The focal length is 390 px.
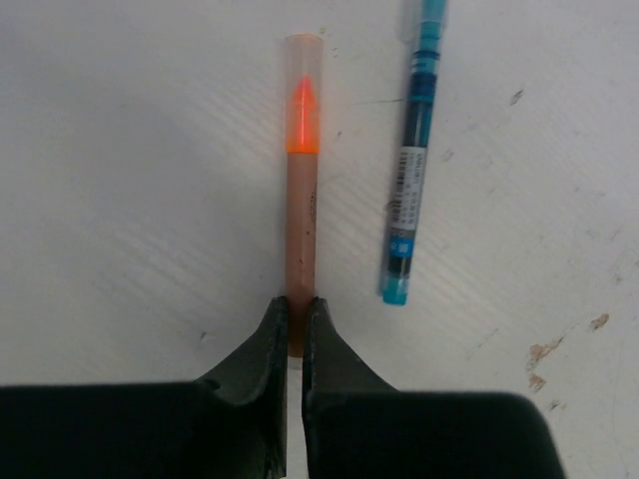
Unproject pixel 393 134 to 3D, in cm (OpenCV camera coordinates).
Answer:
(2.5, -4.1, 14.5)

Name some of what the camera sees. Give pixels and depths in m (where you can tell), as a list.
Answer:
- blue pen (409, 180): 0.141 m
- orange pen (302, 210): 0.141 m
- clear pen cap (304, 95)

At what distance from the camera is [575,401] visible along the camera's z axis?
17.0 cm

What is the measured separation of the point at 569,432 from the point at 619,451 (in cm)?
2.7

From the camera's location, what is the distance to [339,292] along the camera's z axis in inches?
6.03

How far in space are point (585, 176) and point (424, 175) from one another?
0.07 m

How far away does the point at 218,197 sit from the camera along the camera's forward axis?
14.4 centimetres

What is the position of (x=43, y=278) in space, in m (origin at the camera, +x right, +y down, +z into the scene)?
(-0.105, 0.013, 0.143)

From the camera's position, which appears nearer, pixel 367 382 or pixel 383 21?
pixel 367 382

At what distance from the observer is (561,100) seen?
0.491ft

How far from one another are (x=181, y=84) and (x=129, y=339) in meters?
0.10

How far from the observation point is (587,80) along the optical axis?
5.88 inches

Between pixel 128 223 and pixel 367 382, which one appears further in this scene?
pixel 128 223

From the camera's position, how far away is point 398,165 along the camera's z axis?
147 mm

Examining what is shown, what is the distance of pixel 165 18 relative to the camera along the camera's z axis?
133 millimetres

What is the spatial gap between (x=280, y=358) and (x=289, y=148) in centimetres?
7.8

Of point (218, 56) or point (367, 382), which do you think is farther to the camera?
point (218, 56)

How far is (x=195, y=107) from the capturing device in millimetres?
138
